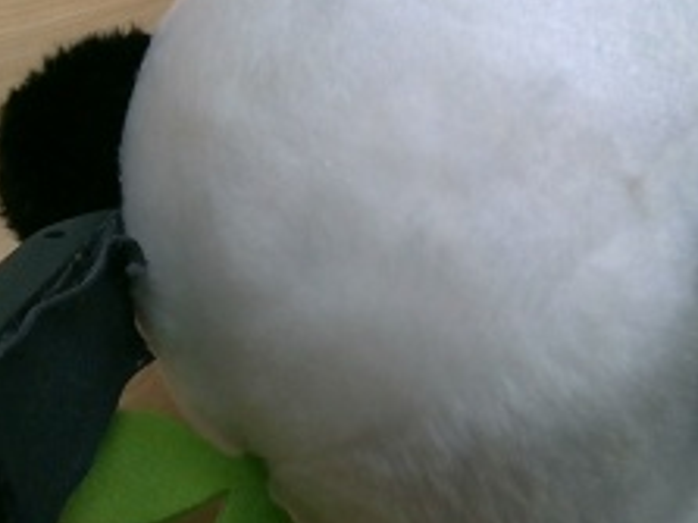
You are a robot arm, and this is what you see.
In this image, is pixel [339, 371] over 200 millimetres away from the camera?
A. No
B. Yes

A

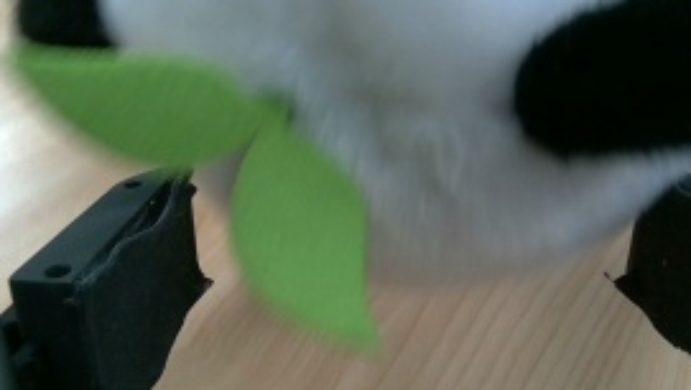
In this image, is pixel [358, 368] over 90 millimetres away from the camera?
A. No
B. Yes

B

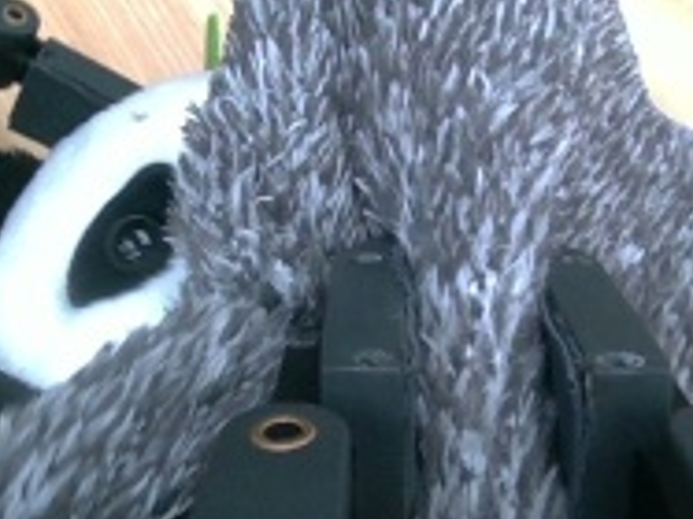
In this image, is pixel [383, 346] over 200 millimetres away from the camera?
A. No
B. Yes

A

